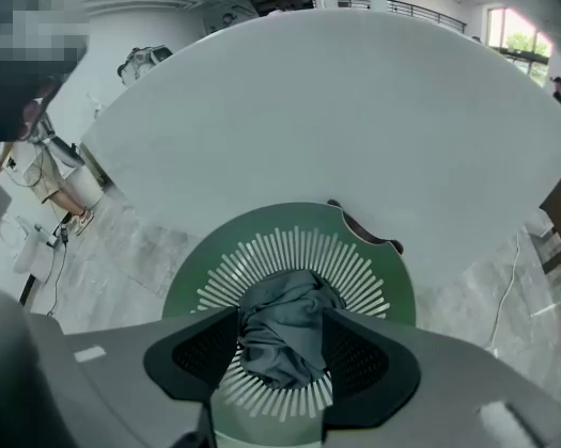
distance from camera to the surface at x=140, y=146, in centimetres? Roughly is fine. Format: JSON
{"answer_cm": 31}

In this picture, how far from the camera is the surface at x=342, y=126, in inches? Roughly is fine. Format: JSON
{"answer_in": 7}

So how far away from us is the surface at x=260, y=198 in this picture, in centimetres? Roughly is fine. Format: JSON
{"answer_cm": 34}

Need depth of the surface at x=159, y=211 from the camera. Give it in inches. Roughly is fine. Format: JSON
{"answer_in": 23}

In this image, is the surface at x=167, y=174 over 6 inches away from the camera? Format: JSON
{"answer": true}

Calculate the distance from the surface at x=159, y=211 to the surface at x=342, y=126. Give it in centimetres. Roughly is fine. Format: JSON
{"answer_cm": 71}

